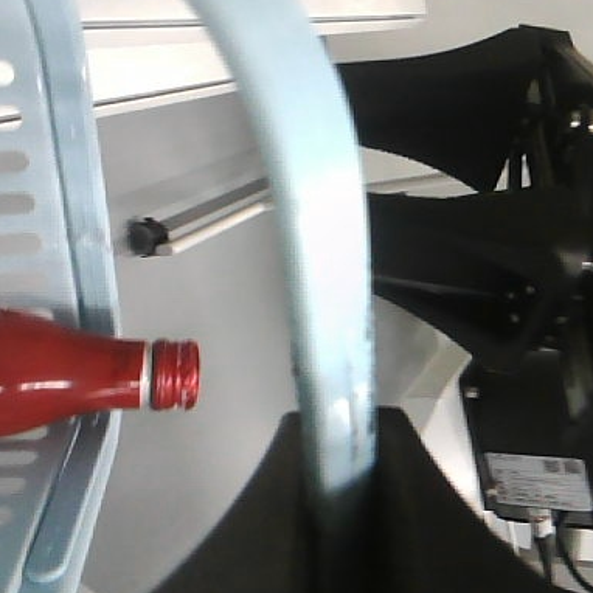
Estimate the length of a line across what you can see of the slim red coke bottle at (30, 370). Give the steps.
True span ≈ 4.0 cm
Endpoints: (30, 315), (30, 427)
Apparent span = 427 − 315 = 112 px
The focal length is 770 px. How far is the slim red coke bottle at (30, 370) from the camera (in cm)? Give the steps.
Distance from the camera = focal length × true span / apparent span = 770 × 4.0 / 112 = 27.5 cm
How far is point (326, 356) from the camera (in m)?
0.09
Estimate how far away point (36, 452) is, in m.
0.29
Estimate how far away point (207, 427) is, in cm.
135.8
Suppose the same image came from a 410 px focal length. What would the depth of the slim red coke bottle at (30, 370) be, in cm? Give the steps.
Distance from the camera = focal length × true span / apparent span = 410 × 4.0 / 112 = 14.6 cm
